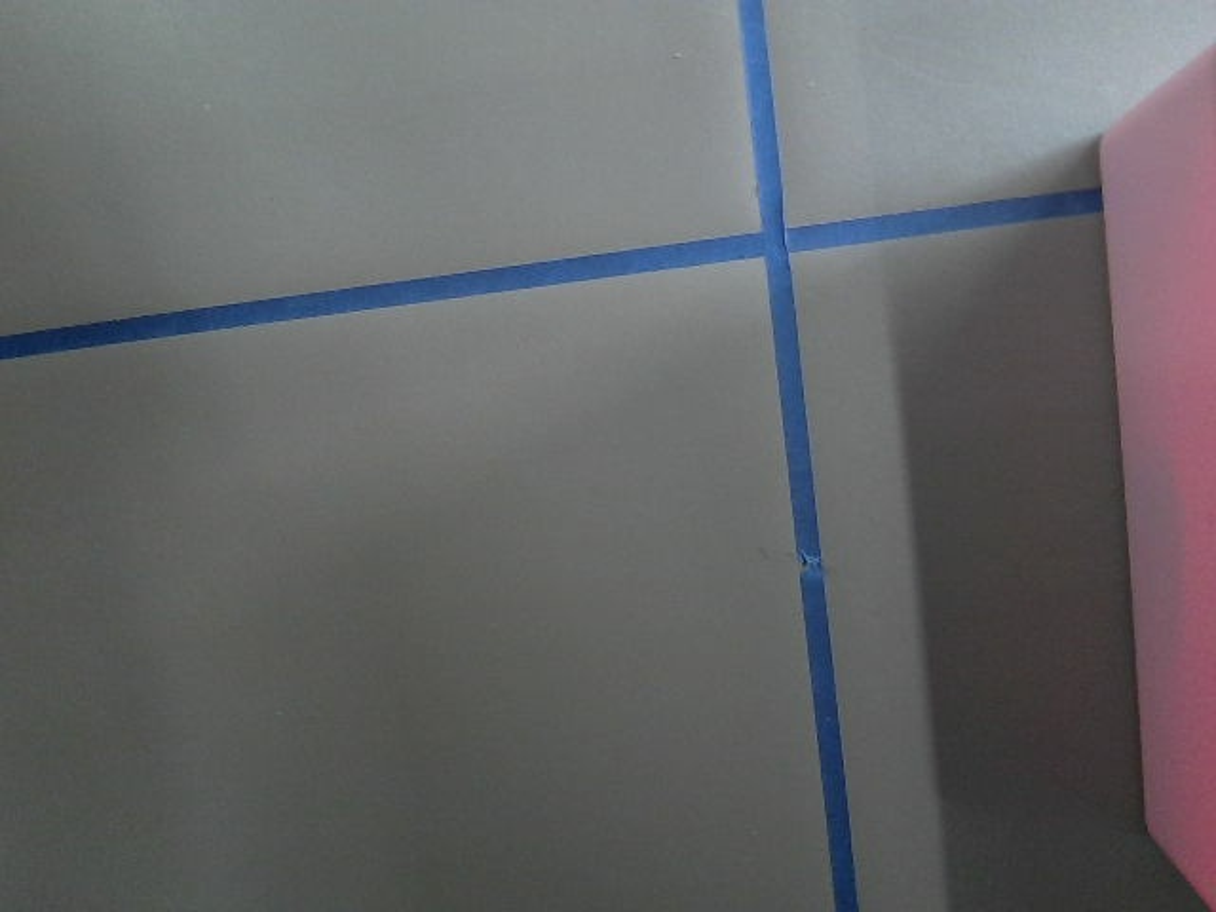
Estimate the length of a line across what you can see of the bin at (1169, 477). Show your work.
Real size ≈ 29.3 cm
Edges: (1158, 90), (1158, 842)
Size in the image = 842 - 90 = 752 px
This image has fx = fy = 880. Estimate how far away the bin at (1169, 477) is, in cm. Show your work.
Depth = focal length · real size / size in the image = 880 · 29.3 / 752 = 34.3 cm
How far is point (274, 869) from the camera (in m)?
0.400
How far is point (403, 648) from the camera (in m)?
0.388
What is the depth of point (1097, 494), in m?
0.365
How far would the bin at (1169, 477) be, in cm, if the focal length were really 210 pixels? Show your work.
Depth = focal length · real size / size in the image = 210 · 29.3 / 752 = 8.2 cm
